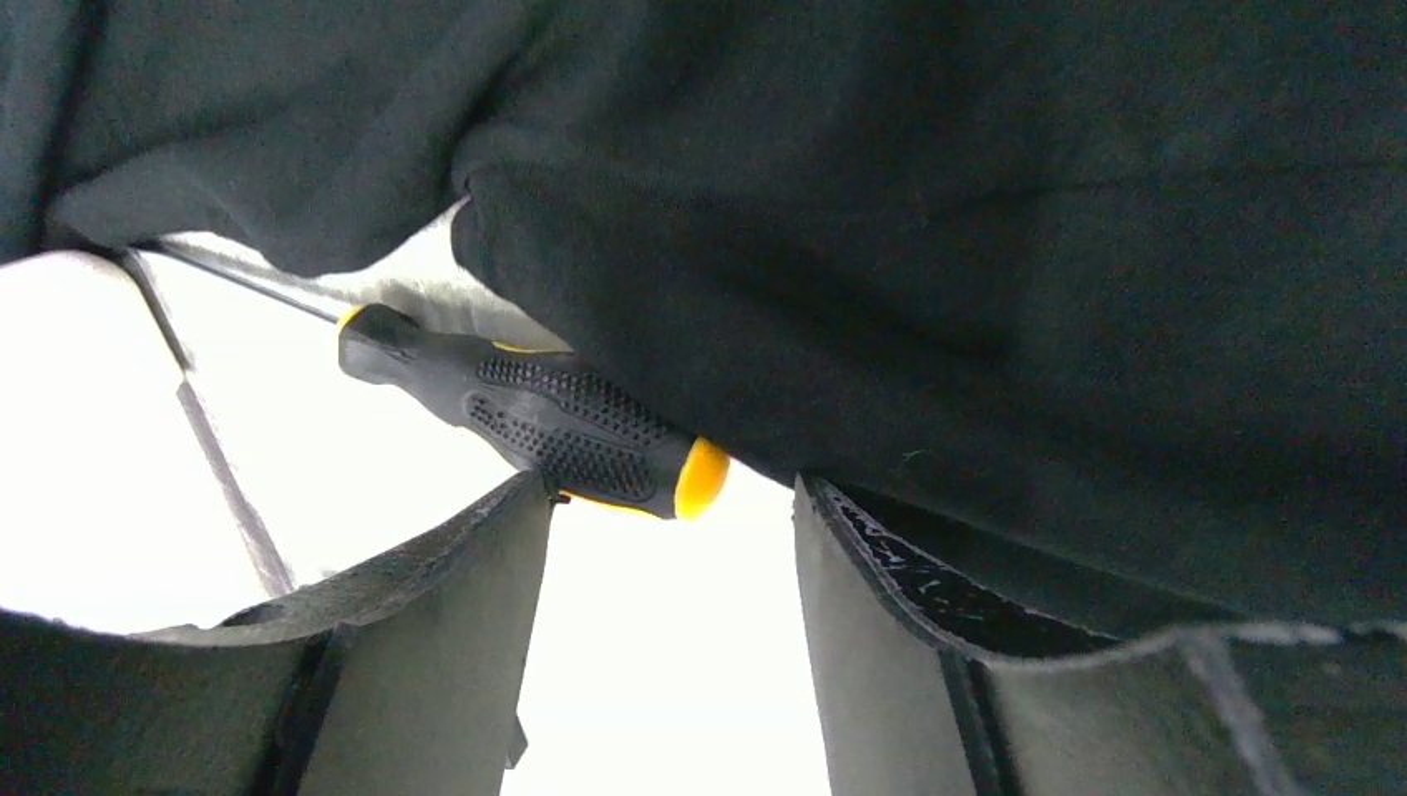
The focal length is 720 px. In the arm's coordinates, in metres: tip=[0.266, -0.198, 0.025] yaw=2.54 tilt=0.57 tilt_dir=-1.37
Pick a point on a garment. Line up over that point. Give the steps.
Garment: at (974, 249)
Going straight down, the gripper lands at: (672, 486)
Gap right in the image ≈ 0.050 m
Gap up in the image ≈ 0.056 m
Image right, in the arm's axes = (cos(yaw), sin(yaw)) = (cos(2.54), sin(2.54)) = (-0.824, 0.566)
Image up, in the arm's axes = (-sin(yaw), cos(yaw)) = (-0.566, -0.824)
Move = gap right × image right + gap up × image up = 0.050 × (-0.824, 0.566) + 0.056 × (-0.566, -0.824) = (-0.073, -0.018) m
New position = tip + move = (0.266, -0.198) + (-0.073, -0.018) = (0.193, -0.216) m
Distance to move = √((-0.073)² + (-0.018)²) = 0.075 m
Lined up before the move (within 0.02 m)? 0.075 ≥ 0.02, so no
